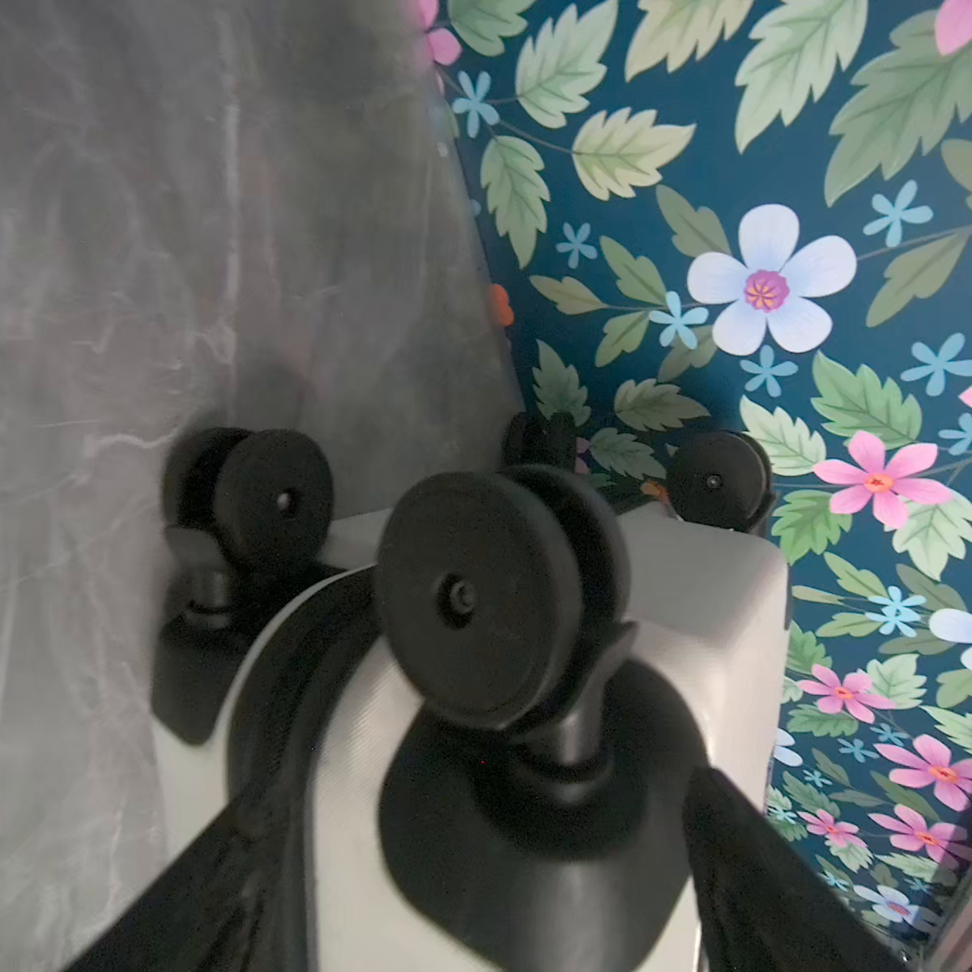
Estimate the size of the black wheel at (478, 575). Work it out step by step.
Real size ≈ 5.7 cm
Opposite edges: (478, 474), (478, 728)
Size in the image = 728 − 474 = 254 px
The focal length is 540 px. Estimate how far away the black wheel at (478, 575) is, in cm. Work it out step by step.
Distance = focal length × real size / size in the image = 540 × 5.7 / 254 = 12.1 cm
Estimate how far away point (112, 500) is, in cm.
21.3
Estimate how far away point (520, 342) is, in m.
0.445
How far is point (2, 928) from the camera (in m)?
0.201
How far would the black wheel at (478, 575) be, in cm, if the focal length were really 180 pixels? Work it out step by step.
Distance = focal length × real size / size in the image = 180 × 5.7 / 254 = 4.0 cm
